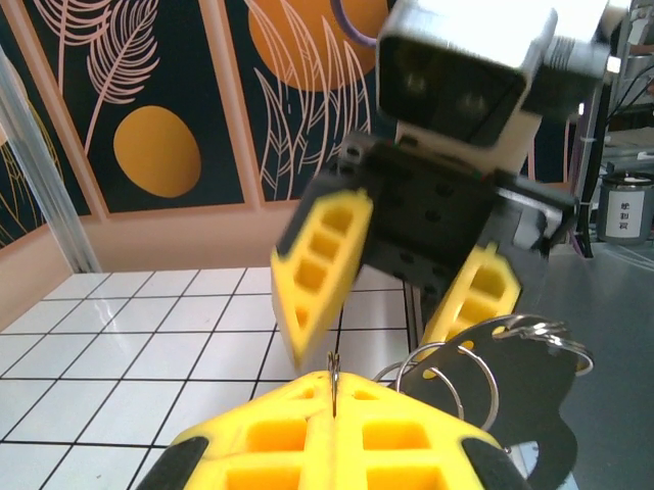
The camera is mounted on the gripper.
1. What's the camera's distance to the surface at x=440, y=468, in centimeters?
5.8 cm.
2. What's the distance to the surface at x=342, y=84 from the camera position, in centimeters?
67.7 cm.
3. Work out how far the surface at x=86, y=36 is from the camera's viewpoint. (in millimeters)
696 mm.
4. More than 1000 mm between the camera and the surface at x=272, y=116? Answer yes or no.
No.
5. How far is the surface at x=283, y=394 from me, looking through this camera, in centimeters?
8.0 cm.
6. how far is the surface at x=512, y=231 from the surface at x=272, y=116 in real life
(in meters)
0.642 m.
